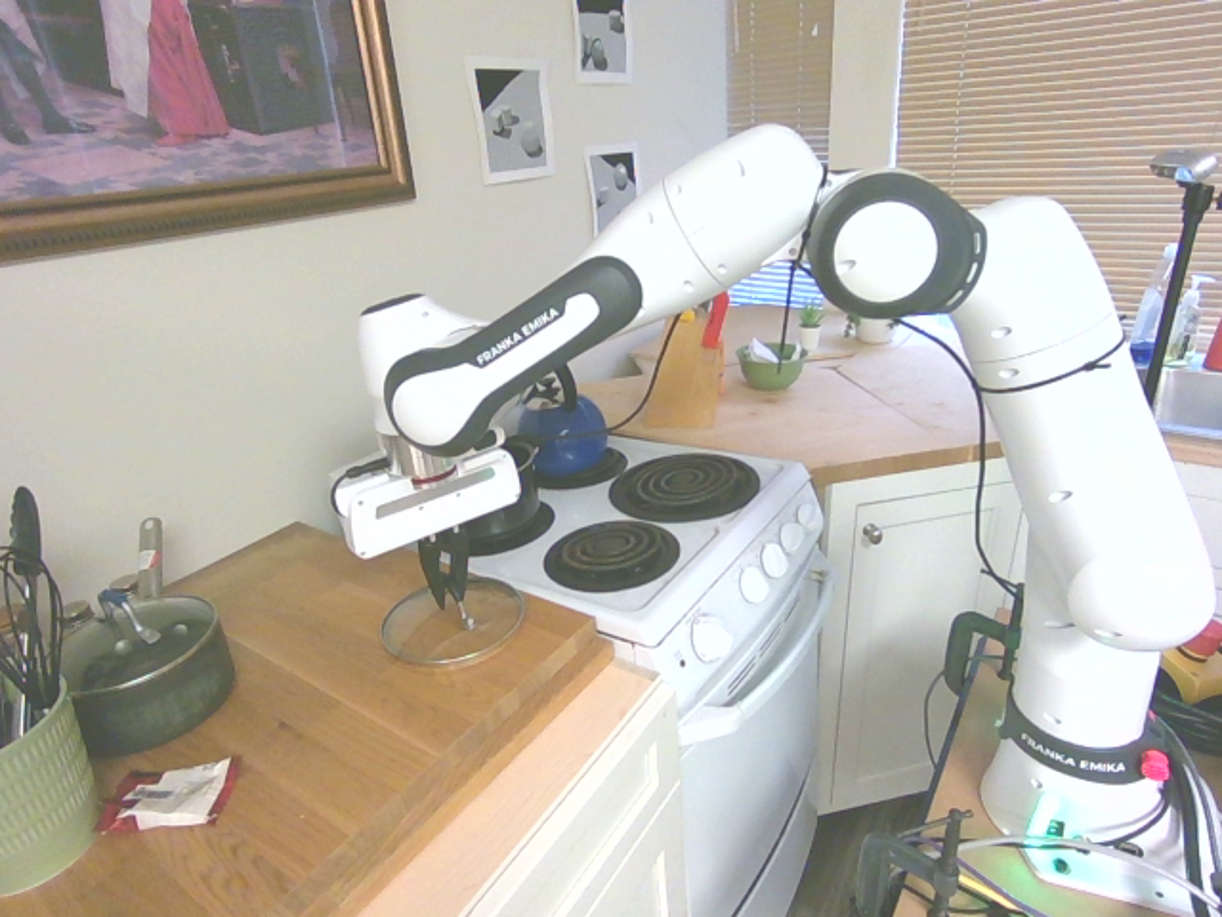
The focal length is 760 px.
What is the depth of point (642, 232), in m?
0.619
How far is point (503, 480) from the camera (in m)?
0.870
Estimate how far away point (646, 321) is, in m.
0.644
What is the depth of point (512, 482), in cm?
87.5
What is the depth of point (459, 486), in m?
0.843
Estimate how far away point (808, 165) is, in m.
0.583
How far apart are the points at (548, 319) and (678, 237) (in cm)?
12.4
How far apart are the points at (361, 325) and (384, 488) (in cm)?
16.8
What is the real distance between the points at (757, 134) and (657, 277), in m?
0.133
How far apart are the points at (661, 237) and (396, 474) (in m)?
0.376
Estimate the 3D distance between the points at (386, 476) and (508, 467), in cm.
13.6
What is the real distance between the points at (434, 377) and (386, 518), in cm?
22.1
